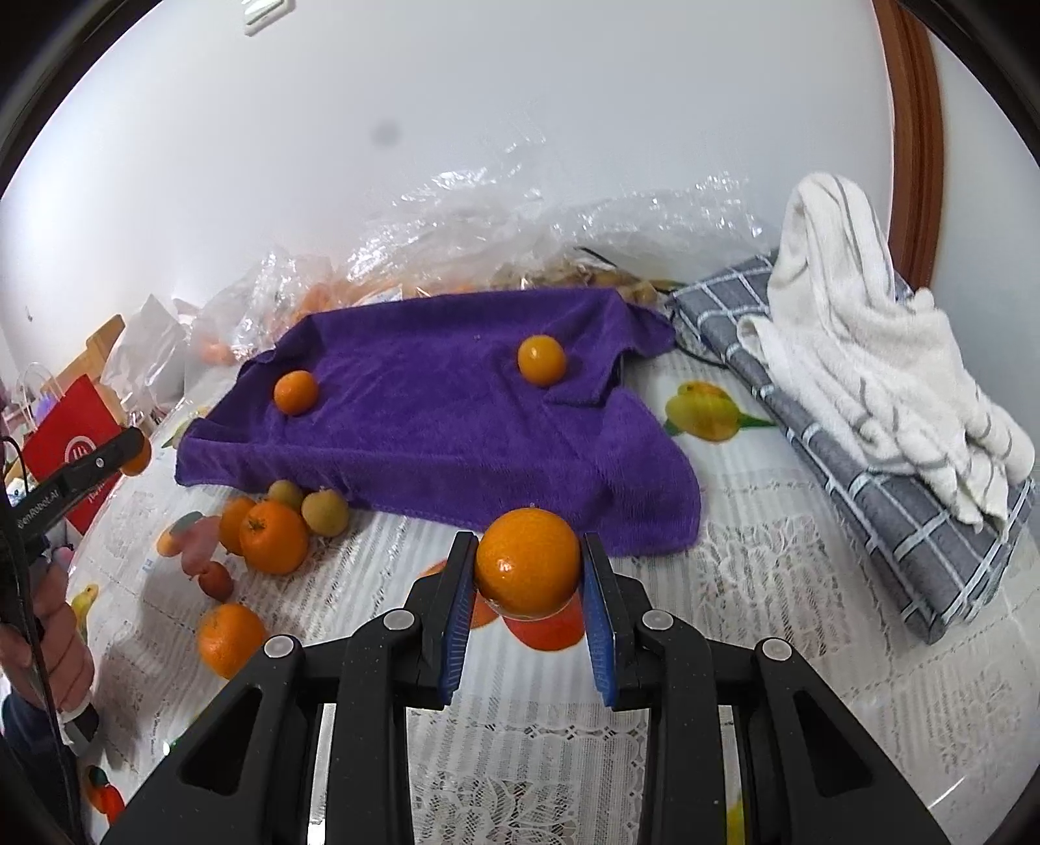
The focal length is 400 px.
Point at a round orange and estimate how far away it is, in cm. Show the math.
Pixel: (528, 552)
Opposite edges: (527, 507), (527, 619)
Apparent span = 619 - 507 = 112 px
Real span ≈ 3.1 cm
Distance from the camera = focal length * real span / apparent span = 400 * 3.1 / 112 = 11.1 cm
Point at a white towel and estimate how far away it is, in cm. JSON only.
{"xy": [853, 377], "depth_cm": 16.8}
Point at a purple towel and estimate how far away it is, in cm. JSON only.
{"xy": [428, 424], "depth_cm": 26.3}
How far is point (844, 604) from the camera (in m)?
0.13
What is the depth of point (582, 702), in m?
0.13
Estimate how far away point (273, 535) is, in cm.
17.4
